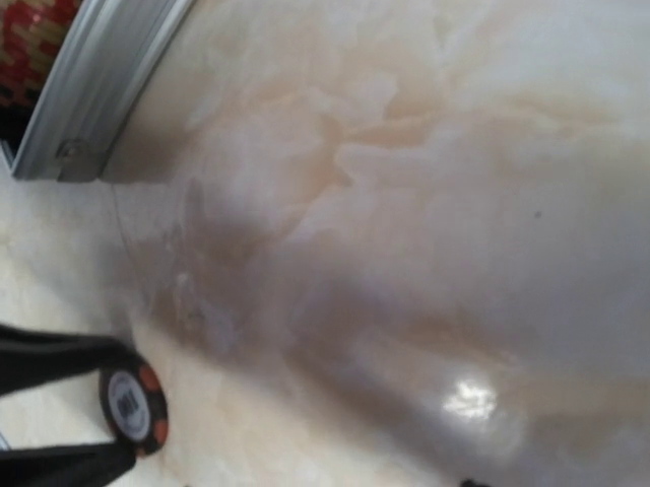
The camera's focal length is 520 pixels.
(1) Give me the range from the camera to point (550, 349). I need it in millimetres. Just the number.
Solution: 98
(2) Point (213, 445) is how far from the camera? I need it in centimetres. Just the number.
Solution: 15.7
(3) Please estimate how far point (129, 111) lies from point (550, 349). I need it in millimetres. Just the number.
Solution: 149
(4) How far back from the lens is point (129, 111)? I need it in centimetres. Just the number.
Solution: 16.9
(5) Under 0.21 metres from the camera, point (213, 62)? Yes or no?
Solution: yes
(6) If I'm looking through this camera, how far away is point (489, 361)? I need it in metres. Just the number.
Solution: 0.105
